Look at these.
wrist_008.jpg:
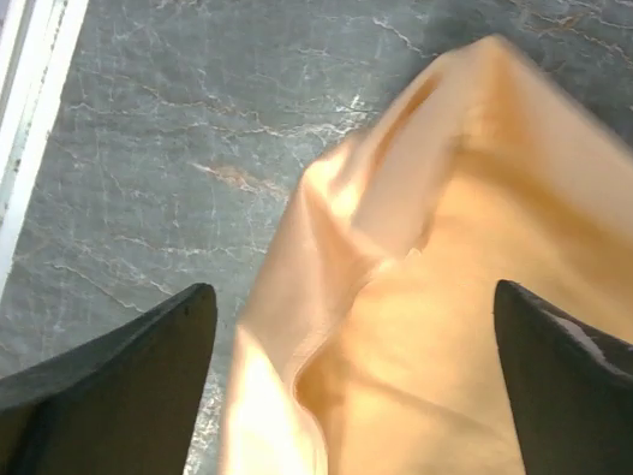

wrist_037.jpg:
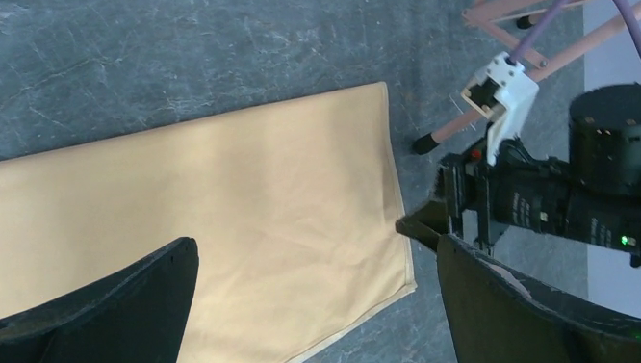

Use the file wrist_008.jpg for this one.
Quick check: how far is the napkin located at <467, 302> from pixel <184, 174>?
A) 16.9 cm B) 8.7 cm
A) 16.9 cm
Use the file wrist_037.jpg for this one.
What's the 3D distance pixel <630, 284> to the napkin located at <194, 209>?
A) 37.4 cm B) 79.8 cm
B) 79.8 cm
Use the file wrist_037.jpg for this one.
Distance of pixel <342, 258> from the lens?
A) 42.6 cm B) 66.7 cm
A) 42.6 cm
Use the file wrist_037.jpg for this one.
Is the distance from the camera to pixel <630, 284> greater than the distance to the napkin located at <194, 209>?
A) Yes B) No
A) Yes
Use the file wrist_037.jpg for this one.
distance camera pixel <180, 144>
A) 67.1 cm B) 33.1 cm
B) 33.1 cm
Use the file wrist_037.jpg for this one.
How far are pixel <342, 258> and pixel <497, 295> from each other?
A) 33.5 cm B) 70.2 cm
A) 33.5 cm
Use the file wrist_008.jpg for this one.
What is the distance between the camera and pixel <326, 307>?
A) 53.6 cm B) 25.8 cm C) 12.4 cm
B) 25.8 cm
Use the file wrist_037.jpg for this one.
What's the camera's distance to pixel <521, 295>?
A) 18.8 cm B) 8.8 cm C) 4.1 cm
B) 8.8 cm
